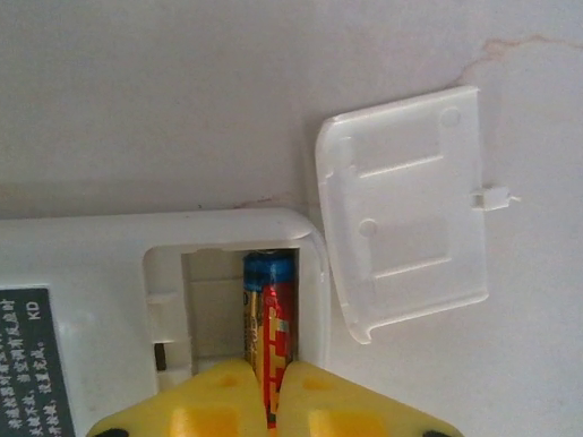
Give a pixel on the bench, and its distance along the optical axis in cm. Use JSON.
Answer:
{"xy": [135, 63], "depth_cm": 7.6}

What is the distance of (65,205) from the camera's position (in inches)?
3.23

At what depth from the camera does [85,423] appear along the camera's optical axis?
81mm

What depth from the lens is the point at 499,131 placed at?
8.9 centimetres

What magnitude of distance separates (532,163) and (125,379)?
9.0 centimetres

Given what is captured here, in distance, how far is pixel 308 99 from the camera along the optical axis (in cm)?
8.2

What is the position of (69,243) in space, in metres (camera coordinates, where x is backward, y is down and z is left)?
(-0.073, 0.004, 0.038)

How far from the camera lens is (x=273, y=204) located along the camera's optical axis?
0.288 ft

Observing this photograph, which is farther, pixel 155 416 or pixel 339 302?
pixel 339 302

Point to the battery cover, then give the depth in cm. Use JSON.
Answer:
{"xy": [406, 211], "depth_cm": 9.2}

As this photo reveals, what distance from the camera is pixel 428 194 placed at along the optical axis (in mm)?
91

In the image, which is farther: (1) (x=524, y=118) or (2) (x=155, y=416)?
(1) (x=524, y=118)

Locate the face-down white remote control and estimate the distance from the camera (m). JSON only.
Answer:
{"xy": [44, 250], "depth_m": 0.072}

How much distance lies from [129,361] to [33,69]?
5.4 centimetres

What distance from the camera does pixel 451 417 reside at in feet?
0.37

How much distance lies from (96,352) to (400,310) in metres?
0.06

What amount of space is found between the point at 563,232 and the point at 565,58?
0.04m

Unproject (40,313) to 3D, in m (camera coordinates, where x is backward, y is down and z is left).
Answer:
(-0.074, 0.016, 0.043)

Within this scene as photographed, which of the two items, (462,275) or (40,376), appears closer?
(40,376)

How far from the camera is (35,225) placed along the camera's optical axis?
0.08 metres
